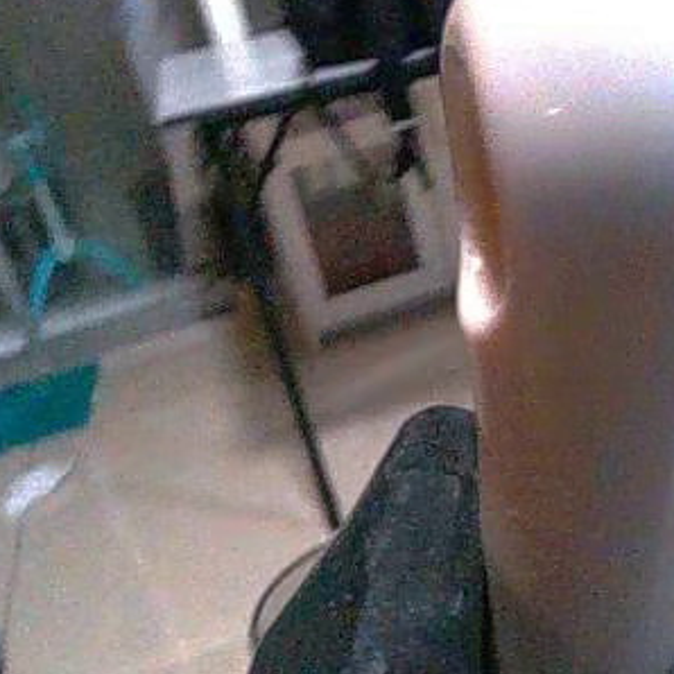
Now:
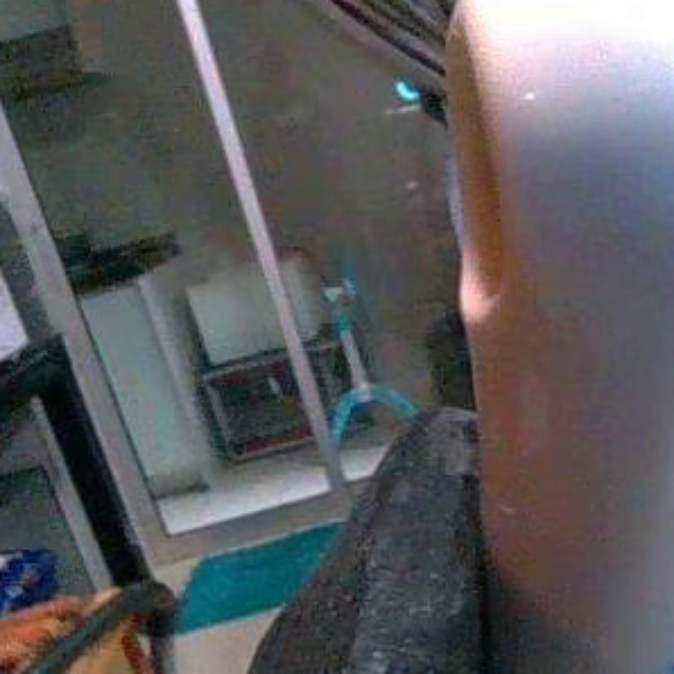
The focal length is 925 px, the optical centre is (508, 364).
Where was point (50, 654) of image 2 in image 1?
out of view
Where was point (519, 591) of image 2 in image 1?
on the gripper
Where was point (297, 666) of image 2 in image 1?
on the gripper
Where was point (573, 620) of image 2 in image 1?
on the gripper
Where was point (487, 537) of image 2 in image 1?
on the gripper
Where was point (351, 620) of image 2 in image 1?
on the gripper
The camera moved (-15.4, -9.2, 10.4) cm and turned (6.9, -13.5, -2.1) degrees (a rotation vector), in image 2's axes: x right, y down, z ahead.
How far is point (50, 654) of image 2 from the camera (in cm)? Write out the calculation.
Same point in image 1: out of view, so can't triangulate
Depth by eye ≈ 101.6 cm
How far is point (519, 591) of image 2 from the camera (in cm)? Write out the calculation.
Same point in image 1: it moves with the camera, so can't triangulate
Depth by eye ≈ 6.8 cm
